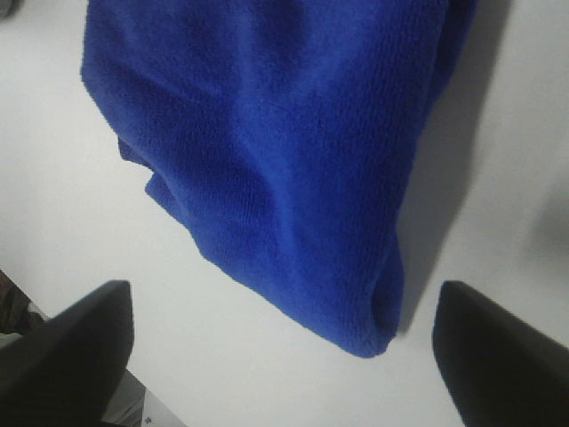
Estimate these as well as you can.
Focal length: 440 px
**Of the point at (190, 382) and the point at (509, 261), which is a longer way from the camera?**
the point at (190, 382)

**In this picture, how far from the camera is the point at (452, 181)?**
about 6.1in

**Tell me which of the point at (218, 109) and the point at (502, 394) sits nearer to the lens.**
the point at (502, 394)

**camera to the point at (428, 232) distance pls**
about 6.4in

**What distance separates the point at (308, 269) from the camera?**
about 6.5in

